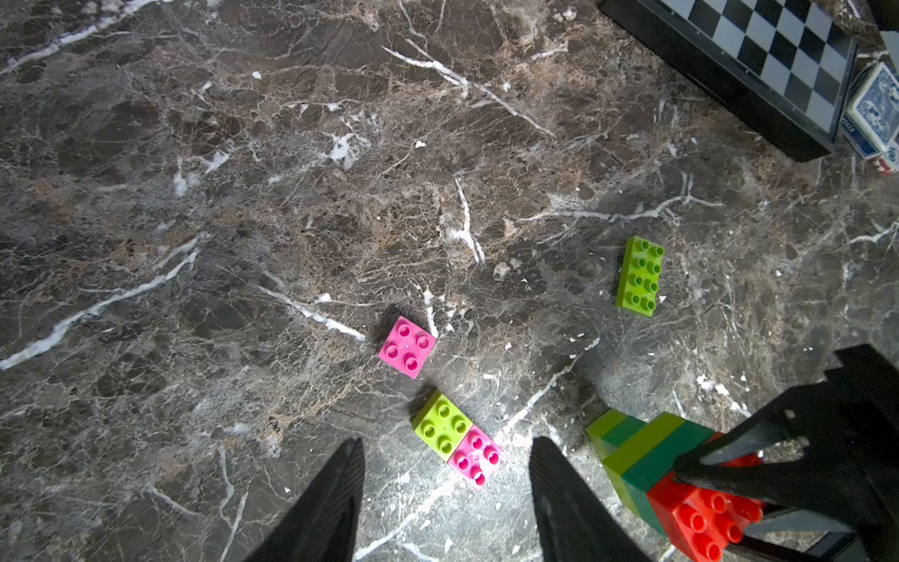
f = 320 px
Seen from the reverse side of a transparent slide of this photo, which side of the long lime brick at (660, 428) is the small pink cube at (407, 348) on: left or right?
right
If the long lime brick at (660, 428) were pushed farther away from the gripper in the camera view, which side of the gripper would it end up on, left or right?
right
